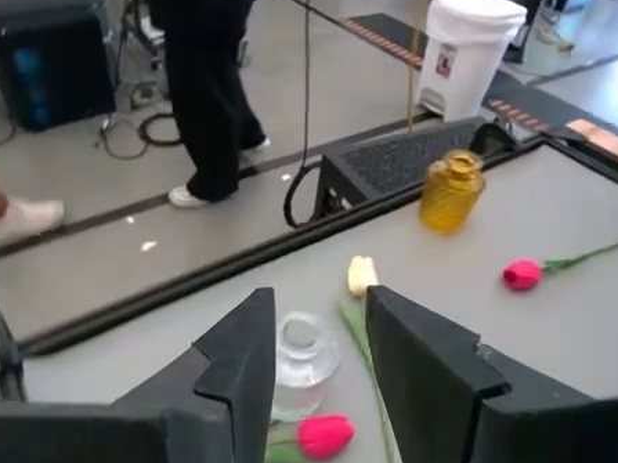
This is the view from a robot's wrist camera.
nearest pick (the spot at column 528, row 46, the spot at column 68, row 136) = spot at column 68, row 136
nearest pick (the spot at column 152, row 177, the spot at column 426, row 456) = spot at column 426, row 456
nearest pick (the spot at column 289, row 329, the spot at column 114, row 104) = spot at column 289, row 329
the spot at column 62, row 198 camera depth (feet) = 6
